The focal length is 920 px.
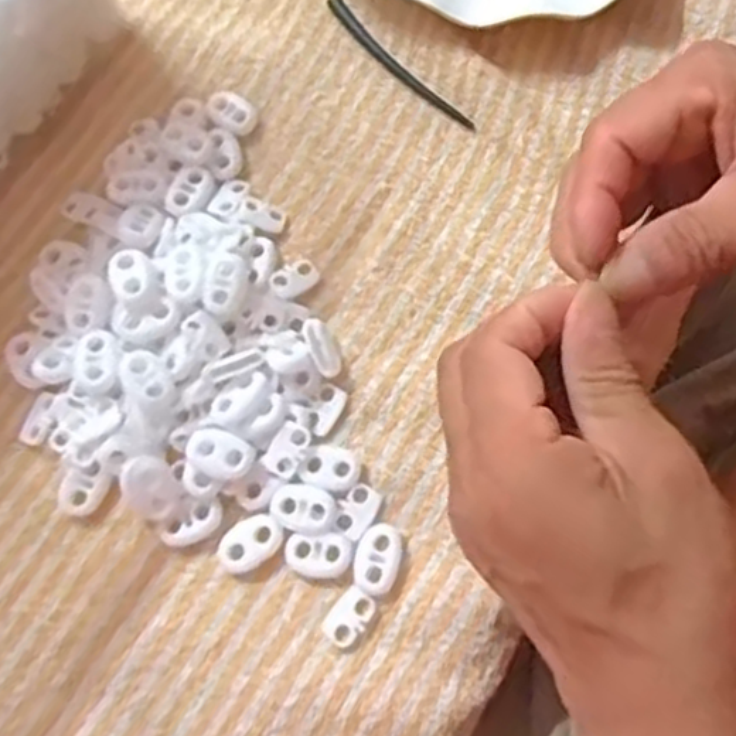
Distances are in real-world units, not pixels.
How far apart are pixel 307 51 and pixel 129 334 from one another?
0.456 ft

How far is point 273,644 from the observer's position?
1.113 ft

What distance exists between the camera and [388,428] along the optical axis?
34.9cm

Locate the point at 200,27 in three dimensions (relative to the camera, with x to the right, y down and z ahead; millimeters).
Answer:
(-73, -148, 393)

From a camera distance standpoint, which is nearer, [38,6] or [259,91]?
[38,6]

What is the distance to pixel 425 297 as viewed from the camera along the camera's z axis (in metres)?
0.358

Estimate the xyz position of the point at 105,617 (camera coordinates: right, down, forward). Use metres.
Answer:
(-0.086, 0.080, 0.351)

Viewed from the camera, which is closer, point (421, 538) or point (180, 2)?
point (421, 538)

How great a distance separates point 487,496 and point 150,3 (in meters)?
0.272

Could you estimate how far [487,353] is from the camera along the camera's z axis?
10.53 inches

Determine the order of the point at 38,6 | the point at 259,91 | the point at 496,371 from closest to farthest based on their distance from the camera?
the point at 496,371
the point at 38,6
the point at 259,91

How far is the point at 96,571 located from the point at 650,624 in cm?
19.8

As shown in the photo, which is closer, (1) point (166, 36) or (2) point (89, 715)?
(2) point (89, 715)

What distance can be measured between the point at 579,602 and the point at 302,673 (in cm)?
12.3

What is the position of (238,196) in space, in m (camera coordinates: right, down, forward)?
(-0.051, -0.070, 0.371)

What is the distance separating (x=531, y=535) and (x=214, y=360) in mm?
148

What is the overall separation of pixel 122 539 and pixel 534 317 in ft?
0.558

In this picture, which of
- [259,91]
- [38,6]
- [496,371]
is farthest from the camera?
[259,91]

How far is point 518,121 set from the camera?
360 mm

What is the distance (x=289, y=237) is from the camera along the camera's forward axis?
1.211 ft

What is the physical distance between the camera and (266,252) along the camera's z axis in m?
0.364

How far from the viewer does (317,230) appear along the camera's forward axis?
0.369m

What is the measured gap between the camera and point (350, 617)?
33.5cm
